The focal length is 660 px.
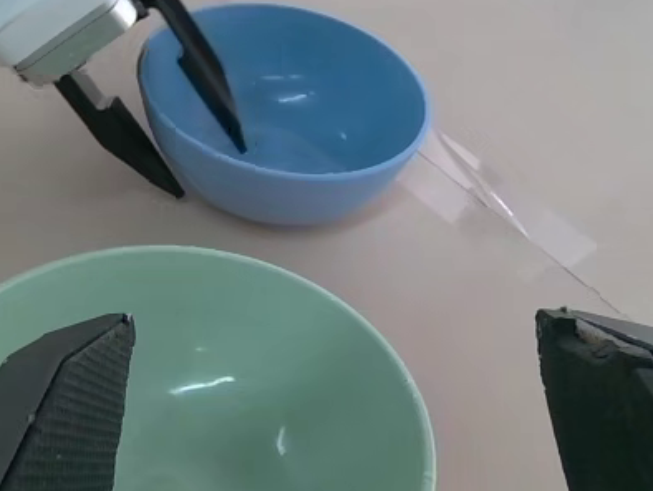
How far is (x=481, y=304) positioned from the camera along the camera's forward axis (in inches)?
12.20

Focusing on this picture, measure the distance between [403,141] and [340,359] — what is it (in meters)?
0.13

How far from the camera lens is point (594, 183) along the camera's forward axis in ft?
1.30

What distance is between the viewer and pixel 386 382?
199 mm

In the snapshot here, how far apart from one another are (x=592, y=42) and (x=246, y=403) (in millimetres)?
437

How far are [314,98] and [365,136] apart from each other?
0.04 meters

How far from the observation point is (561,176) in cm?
39.4

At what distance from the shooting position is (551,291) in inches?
12.93

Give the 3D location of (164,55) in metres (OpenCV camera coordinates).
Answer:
(-0.074, -0.087, 0.296)

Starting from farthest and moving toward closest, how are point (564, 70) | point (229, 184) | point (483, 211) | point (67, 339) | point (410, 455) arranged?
point (564, 70)
point (483, 211)
point (229, 184)
point (410, 455)
point (67, 339)

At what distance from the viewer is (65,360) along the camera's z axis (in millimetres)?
76

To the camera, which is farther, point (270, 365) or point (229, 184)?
point (229, 184)

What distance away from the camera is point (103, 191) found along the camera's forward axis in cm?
29.1

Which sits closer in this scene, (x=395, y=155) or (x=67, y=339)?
(x=67, y=339)

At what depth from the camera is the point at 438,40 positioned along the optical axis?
0.47 m

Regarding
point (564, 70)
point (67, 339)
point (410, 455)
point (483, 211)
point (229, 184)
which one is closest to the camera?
point (67, 339)

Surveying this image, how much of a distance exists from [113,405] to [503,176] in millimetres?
323

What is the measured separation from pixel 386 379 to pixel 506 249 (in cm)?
16.3

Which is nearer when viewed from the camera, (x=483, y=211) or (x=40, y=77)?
(x=40, y=77)

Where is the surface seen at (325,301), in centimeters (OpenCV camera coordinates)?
(-0.1, 1.8, 21.1)

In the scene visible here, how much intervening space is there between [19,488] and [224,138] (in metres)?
0.27

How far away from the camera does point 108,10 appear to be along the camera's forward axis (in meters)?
0.20

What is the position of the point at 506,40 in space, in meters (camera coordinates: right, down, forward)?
(0.130, -0.149, 0.492)
